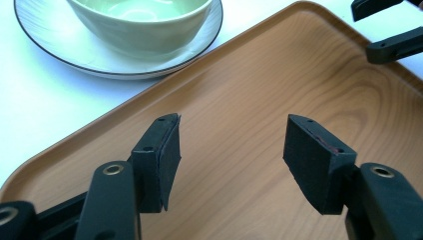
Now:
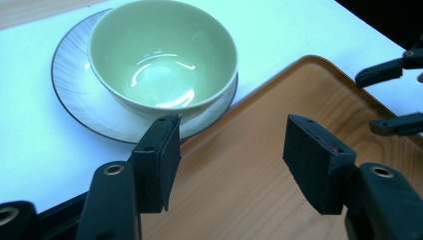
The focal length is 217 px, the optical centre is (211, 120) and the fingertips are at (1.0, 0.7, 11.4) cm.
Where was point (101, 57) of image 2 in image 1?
out of view
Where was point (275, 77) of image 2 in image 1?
[265, 20]
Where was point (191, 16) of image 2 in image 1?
out of view
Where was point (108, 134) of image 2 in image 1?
[90, 67]
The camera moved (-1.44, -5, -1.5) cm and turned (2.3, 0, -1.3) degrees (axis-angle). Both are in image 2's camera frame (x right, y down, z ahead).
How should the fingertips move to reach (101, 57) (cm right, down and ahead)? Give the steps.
Match in image 1: out of view, so can't triangulate
Estimated depth ≈ 18.3 cm
Right of the camera = (x - centre x) * depth / focal length = (101 - 211) * 18.3 / 217 = -9.3 cm
Down from the camera = (y - centre y) * depth / focal length = (57 - 120) * 18.3 / 217 = -5.3 cm
Offset = (right, down, depth) - fingertips = (-9.3, -5.3, 18.3) - (1.0, 0.7, 11.4) = (-10.3, -6.0, 6.9) cm
Would closing now pinch that exact spot? no
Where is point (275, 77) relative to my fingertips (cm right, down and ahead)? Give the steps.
Match in image 1: (265, 20)
Lens distortion: small
Without the rotation = (265, 20) rotated by (-2.3, 0, 1.3) degrees = (266, 32)
Disparity in y = 32 - 77 = -45 px
Pixels from centre = 32 - 120 = -88 px
Depth = (focal length * move down - pixels from centre * move ahead) / disparity = (217 * (-5) - (-88) * (-1.5)) / (-45) = (-1085 - 132) / (-45) = -1217 / (-45) = 27.0 cm
Right of the camera = (x - centre x) * depth / focal length = (275 - 211) * 27.0 / 217 = 8.0 cm
Down from the camera = (y - centre y) * depth / focal length = (77 - 120) * 27.0 / 217 = -5.4 cm
Offset = (right, down, depth) - fingertips = (8.0, -5.4, 27.0) - (1.0, 0.7, 11.4) = (7.0, -6.1, 15.6) cm
Would closing now pinch that exact spot? no
